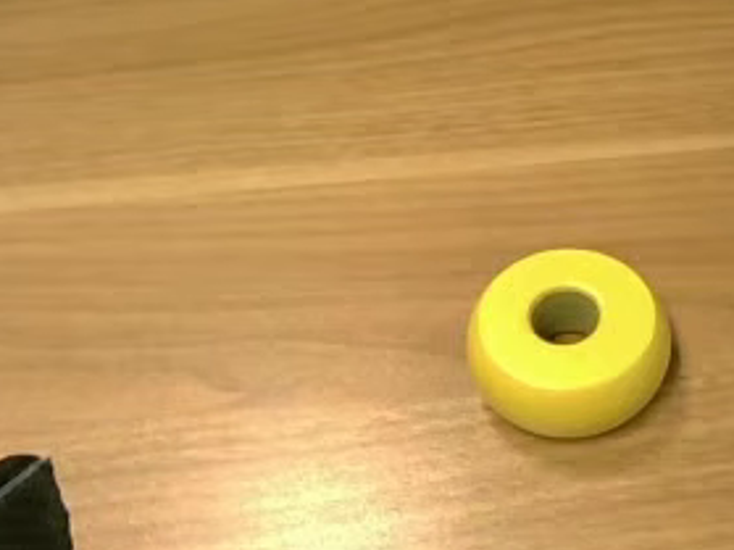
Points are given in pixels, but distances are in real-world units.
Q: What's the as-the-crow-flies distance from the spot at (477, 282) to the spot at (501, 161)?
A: 0.047 metres
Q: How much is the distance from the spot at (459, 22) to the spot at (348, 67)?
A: 0.043 metres
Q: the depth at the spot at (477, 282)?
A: 0.278 metres
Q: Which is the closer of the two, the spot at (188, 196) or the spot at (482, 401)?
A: The spot at (482, 401)
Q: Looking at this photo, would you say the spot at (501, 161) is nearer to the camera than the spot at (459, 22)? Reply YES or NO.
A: YES
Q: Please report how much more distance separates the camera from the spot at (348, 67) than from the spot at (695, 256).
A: 0.083 metres
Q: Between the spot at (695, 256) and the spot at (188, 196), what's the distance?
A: 0.151 metres
